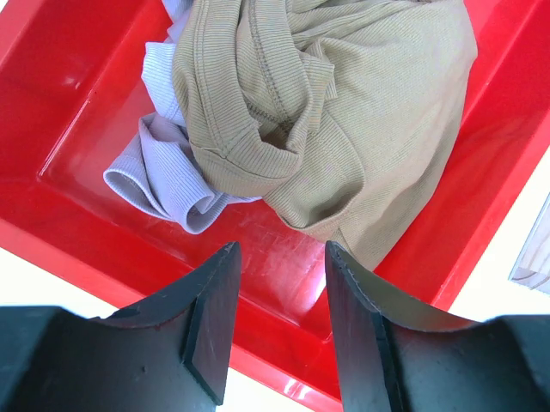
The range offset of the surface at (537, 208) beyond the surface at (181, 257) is 1.7 in.
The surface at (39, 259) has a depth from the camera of 6.8 in.
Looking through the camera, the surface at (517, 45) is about 10.5 in away.
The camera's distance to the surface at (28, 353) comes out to 1.3 in.
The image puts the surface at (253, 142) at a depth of 7.4 in.
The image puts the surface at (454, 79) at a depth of 9.1 in.
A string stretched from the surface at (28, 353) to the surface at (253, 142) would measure 6.4 in.
